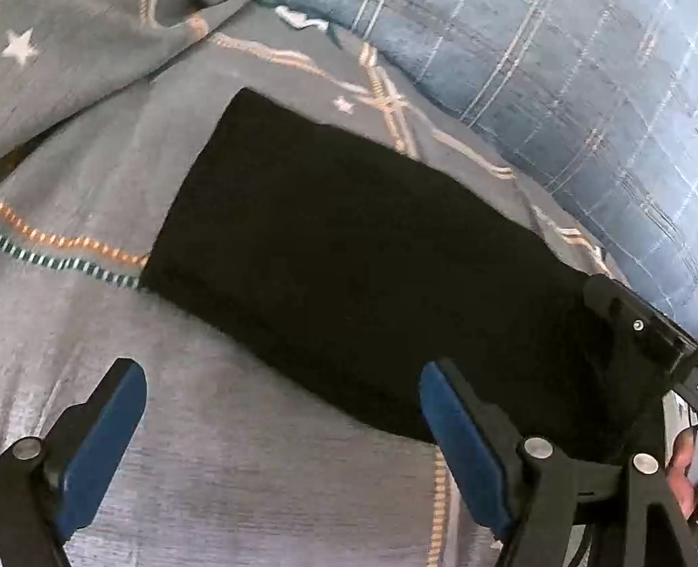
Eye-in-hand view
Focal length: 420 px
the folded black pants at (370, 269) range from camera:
17.7 cm.
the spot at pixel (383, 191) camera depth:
19.2 cm.
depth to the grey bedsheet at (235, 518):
12.3 cm.
